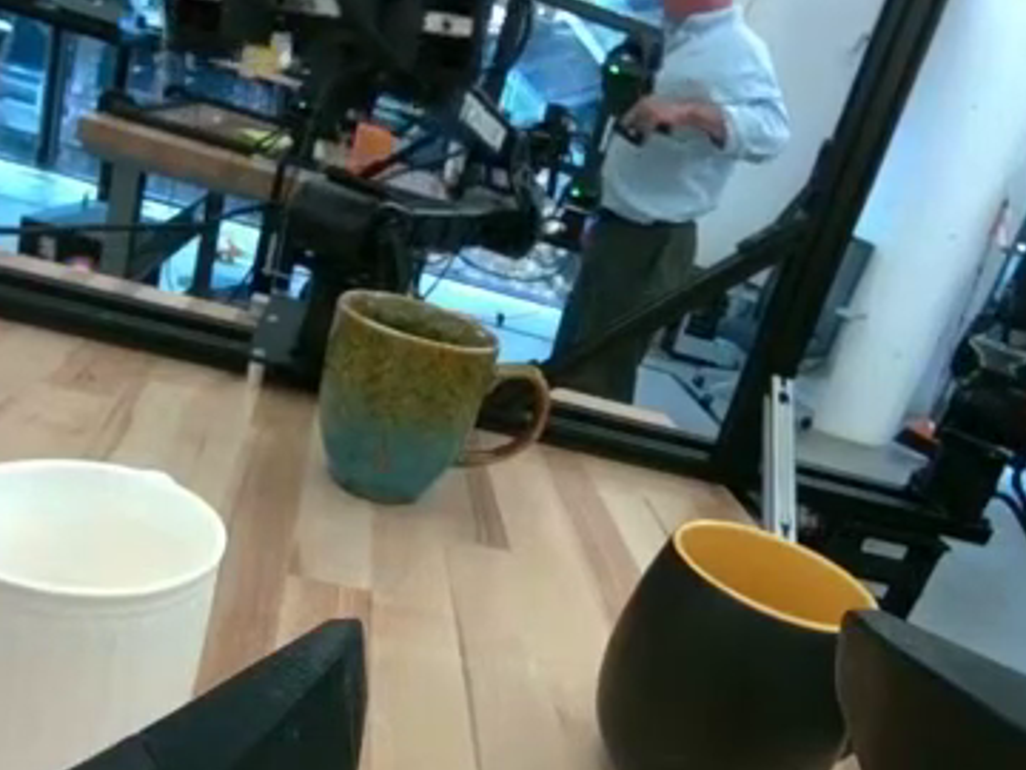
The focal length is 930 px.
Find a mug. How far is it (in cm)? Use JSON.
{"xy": [411, 372], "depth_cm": 54.7}
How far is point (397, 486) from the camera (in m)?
0.58
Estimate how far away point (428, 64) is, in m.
0.55
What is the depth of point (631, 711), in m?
0.38
